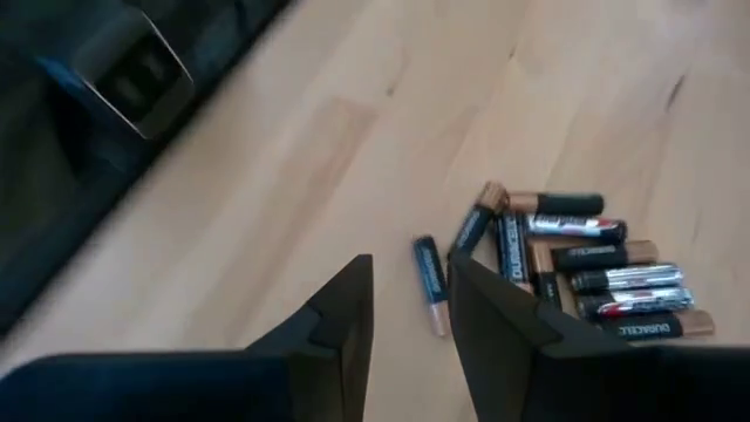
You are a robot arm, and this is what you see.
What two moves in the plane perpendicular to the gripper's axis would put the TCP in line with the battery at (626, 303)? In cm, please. right: 9.7, down: 3.7
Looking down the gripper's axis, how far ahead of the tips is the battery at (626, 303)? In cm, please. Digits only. 4.0
